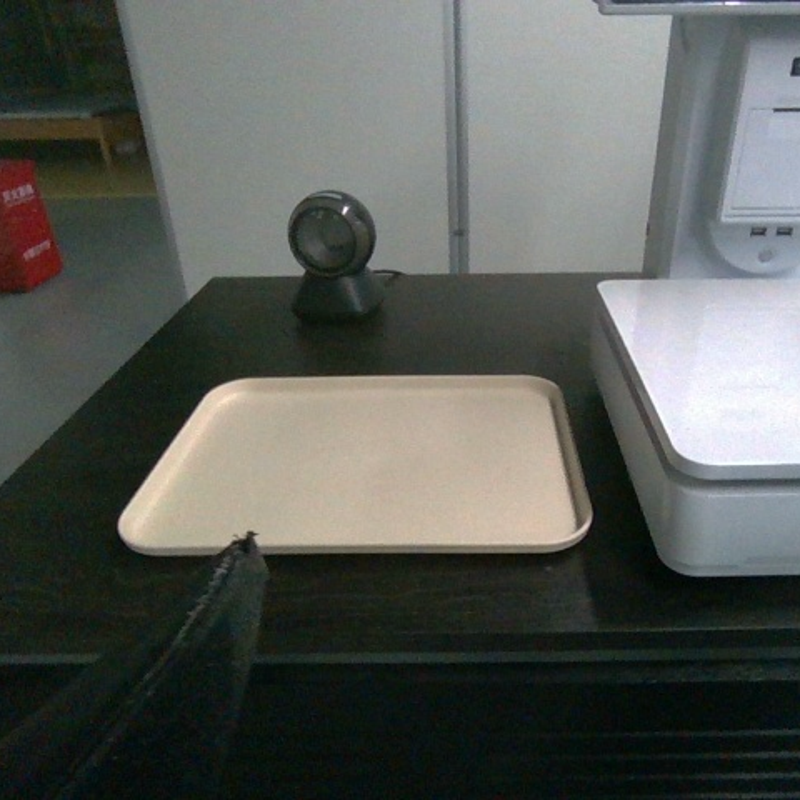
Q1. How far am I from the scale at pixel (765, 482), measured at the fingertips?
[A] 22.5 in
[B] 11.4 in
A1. [B] 11.4 in

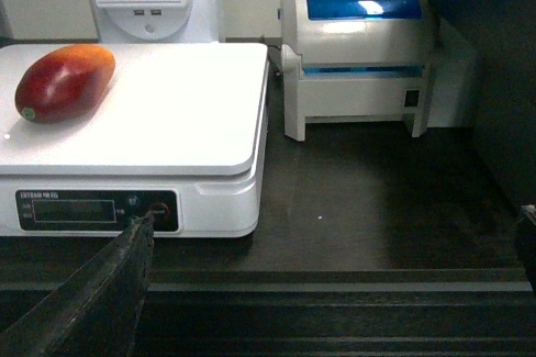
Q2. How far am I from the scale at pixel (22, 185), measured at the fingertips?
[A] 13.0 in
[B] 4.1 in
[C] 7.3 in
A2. [A] 13.0 in

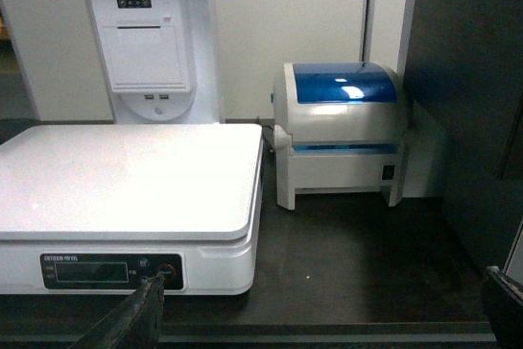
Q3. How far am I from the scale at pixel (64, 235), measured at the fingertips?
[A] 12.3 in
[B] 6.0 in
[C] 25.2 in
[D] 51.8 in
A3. [A] 12.3 in

